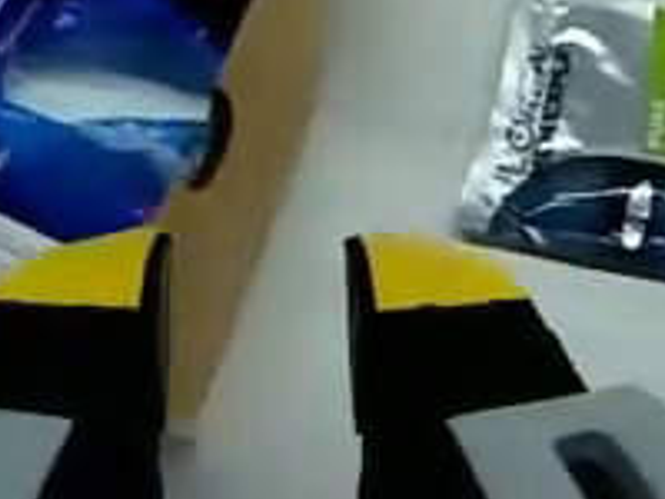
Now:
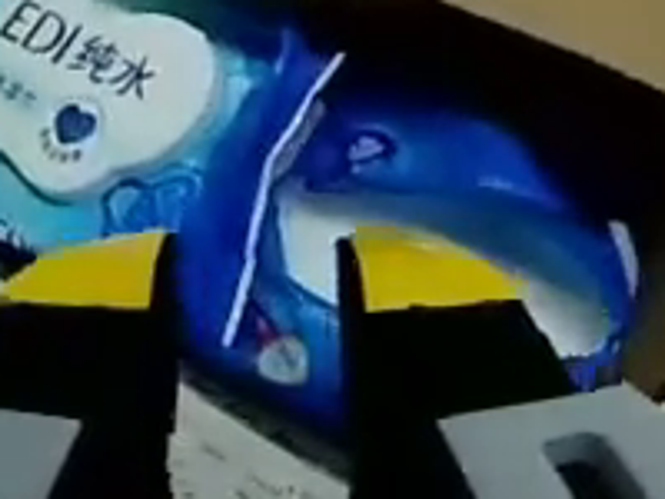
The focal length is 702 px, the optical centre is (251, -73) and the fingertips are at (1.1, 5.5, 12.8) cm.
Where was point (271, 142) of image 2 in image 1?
out of view
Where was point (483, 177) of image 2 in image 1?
[136, 22]
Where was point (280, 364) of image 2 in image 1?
out of view
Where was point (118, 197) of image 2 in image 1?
out of view
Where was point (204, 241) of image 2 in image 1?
out of view
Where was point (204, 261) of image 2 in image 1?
out of view
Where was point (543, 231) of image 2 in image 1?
[170, 50]
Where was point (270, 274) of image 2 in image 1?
out of view
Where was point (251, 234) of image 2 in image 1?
out of view
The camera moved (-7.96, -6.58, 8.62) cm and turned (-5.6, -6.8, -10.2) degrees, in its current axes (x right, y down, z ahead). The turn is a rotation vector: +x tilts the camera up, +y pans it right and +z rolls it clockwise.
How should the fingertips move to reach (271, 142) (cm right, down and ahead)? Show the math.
In image 1: out of view, so can't triangulate
Depth by eye ≈ 18.9 cm
Right of the camera ≈ 0.5 cm
Down from the camera ≈ 6.0 cm
From the fingertips = (right, down, depth) - fingertips = (0.5, 6.0, 18.9) - (1.1, 5.5, 12.8) = (-0.6, 0.5, 6.1) cm
Is that point where the fingertips would close? no
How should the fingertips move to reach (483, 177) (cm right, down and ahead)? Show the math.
In image 1: (136, 22)
Lens distortion: too large to triangulate
Depth by eye ≈ 17.0 cm
Right of the camera ≈ 6.1 cm
Down from the camera ≈ 6.6 cm
From the fingertips = (right, down, depth) - fingertips = (6.1, 6.6, 17.0) - (1.1, 5.5, 12.8) = (5.0, 1.1, 4.2) cm
Is that point where the fingertips would close? no
